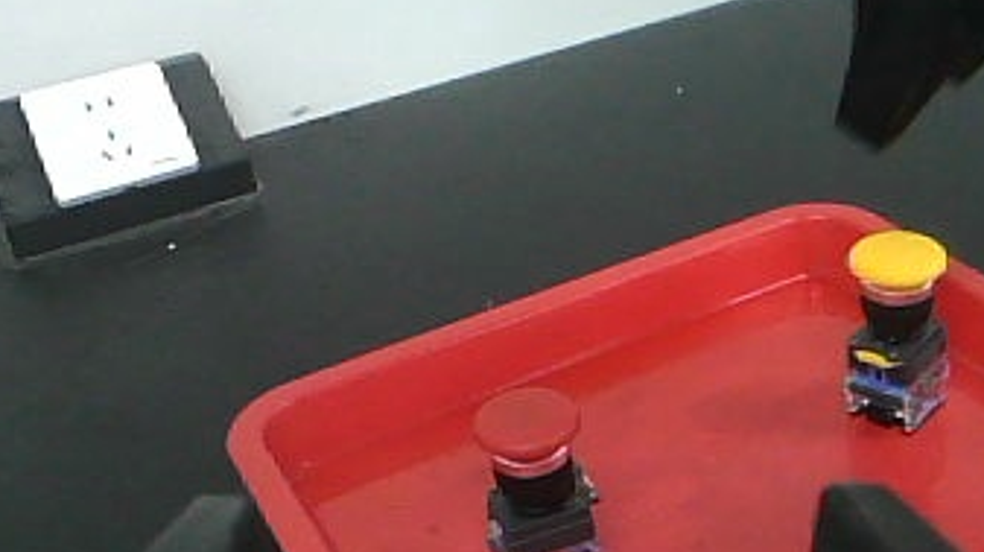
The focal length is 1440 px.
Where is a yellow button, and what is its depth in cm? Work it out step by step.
Position in the image: (897, 261)
Edge pixels: (848, 261), (944, 261)
Apparent size = 944 − 848 = 96 px
Physical size ≈ 3.8 cm
Distance = focal length × physical size ÷ apparent size = 1440 × 3.8 ÷ 96 = 57.0 cm
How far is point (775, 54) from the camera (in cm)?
100.0
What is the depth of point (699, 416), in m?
0.629
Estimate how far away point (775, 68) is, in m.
0.978
